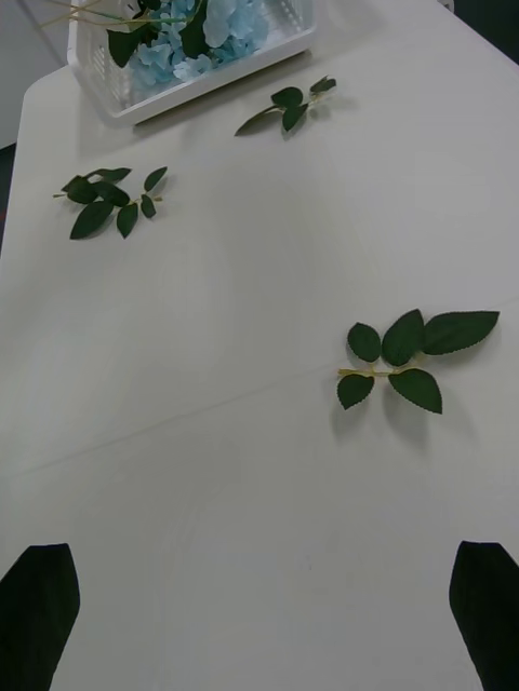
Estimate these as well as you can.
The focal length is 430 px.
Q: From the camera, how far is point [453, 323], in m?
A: The depth is 0.361 metres.
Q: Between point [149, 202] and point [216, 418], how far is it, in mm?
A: roughly 327 millimetres
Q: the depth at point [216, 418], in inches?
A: I'd estimate 15.4 inches.
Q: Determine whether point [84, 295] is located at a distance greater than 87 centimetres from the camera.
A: No
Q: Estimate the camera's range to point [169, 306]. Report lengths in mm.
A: About 477 millimetres from the camera.
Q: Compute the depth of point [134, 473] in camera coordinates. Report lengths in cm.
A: Close to 38.9 centimetres.
